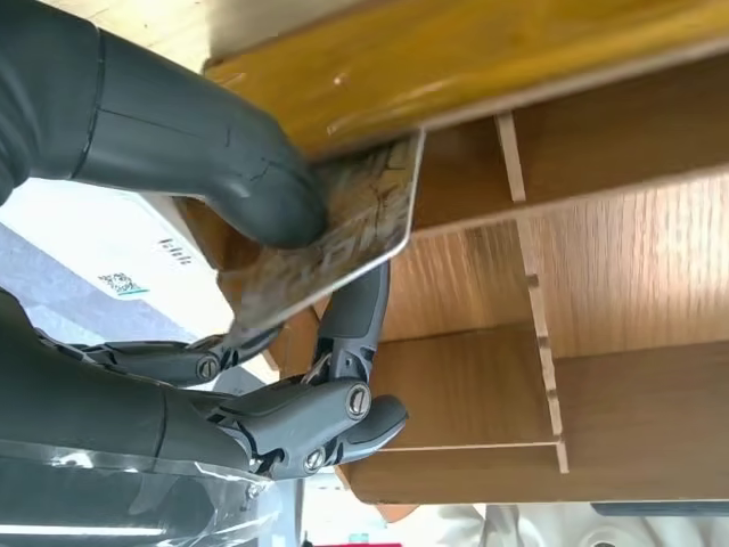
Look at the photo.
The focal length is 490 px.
viewer distance to the point at (698, 237) (m) = 0.199
the tray at (638, 252) distance from lens (m) = 0.205
more distant of the point at (526, 96) / the point at (508, 272) = point at (508, 272)
nearest to cam (the point at (584, 235)|the point at (541, 146)) = point at (541, 146)
the point at (127, 205) distance to camera (m) = 0.225
lens-to-point at (623, 218) distance (m) = 0.197
